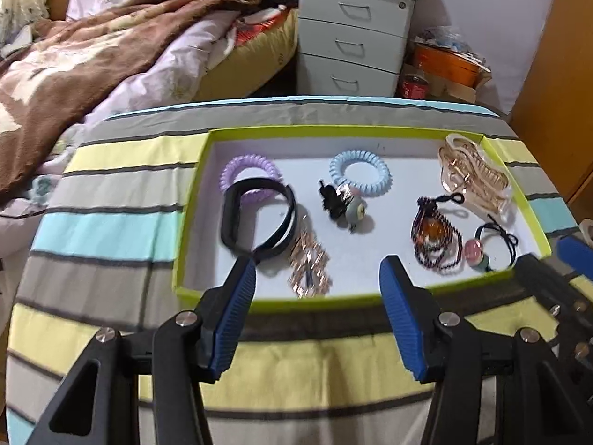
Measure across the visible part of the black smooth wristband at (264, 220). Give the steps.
True span ~ 5.3 cm
Endpoints: (222, 216), (296, 224)
Span in pixels = sqrt((296 - 222)**2 + (224 - 216)**2) = 74 px
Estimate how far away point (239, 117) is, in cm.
30.8
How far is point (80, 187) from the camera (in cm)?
22.6
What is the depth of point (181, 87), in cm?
53.7
